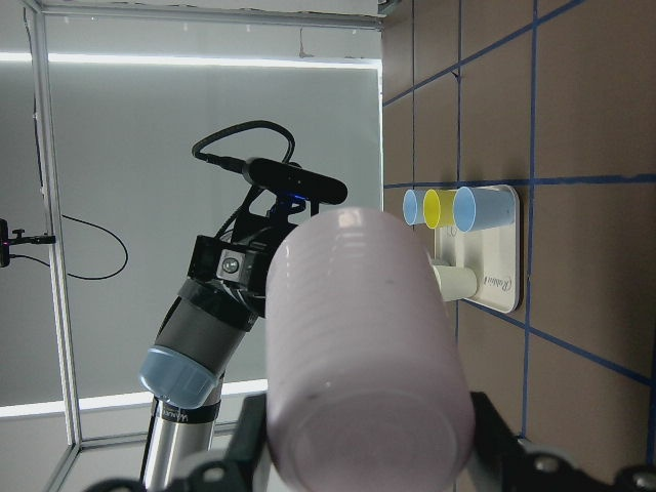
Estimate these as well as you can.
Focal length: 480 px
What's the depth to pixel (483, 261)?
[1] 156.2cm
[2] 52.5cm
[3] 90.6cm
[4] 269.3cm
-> [3] 90.6cm
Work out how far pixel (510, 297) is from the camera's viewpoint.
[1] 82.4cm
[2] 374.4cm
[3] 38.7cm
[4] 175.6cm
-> [1] 82.4cm
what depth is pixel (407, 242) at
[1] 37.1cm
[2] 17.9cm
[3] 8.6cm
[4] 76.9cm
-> [2] 17.9cm
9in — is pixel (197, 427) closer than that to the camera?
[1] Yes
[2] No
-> [2] No
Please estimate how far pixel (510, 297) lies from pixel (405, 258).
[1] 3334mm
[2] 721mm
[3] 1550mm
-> [2] 721mm
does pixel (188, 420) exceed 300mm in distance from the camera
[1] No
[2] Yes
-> [2] Yes
